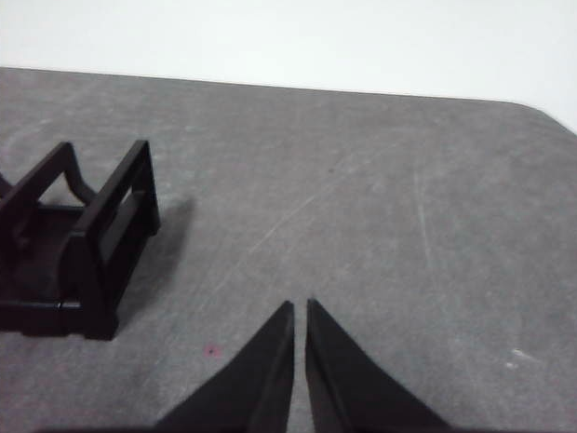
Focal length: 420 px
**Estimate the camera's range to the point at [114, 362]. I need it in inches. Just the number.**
9.6

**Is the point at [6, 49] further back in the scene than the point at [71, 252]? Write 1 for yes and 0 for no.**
1

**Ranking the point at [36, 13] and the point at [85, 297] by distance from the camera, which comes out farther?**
point at [36, 13]

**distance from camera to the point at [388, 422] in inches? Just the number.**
2.6

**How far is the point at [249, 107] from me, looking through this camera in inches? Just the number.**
23.5

